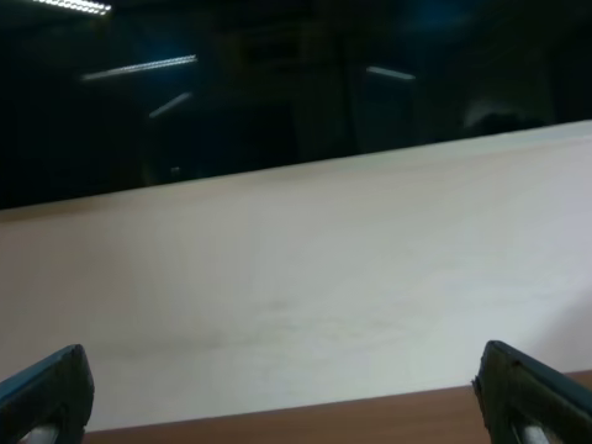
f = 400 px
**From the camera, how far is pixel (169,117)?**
Roughly 65.4 cm.

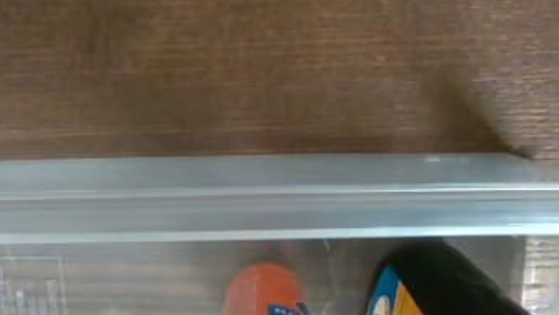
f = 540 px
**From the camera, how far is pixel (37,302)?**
Roughly 19.1 cm.

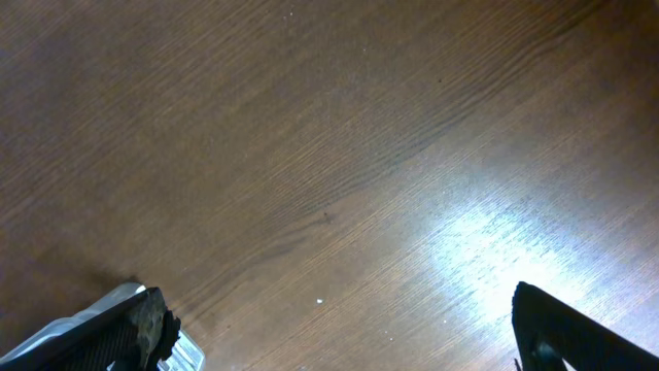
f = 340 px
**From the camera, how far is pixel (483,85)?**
Roughly 31.9 cm.

